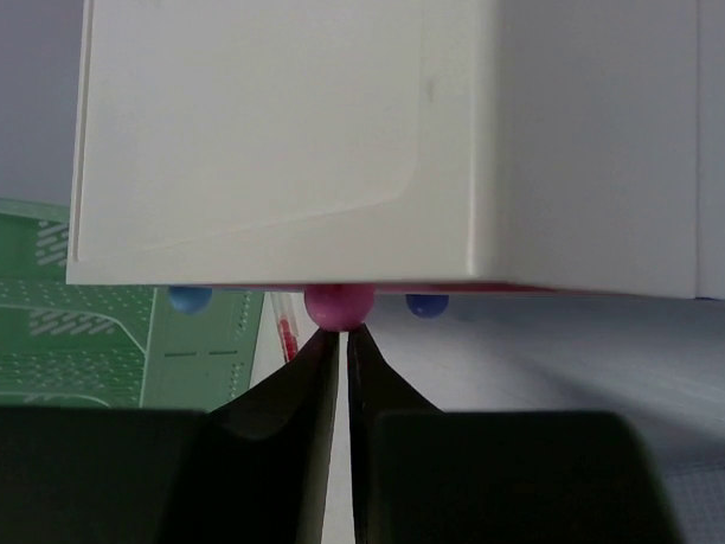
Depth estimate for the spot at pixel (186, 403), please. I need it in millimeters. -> It's roughly 372 mm from the lens.
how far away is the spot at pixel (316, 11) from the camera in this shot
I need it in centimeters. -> The camera is 7.3 cm from the spot at pixel (316, 11).
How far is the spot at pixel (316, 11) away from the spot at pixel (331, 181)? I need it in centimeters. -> Just about 2.8 cm.
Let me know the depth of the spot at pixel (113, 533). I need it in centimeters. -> 3.2 cm.
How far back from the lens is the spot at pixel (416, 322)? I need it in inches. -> It's 10.4 in away.
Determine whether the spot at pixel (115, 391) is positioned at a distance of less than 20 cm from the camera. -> No.
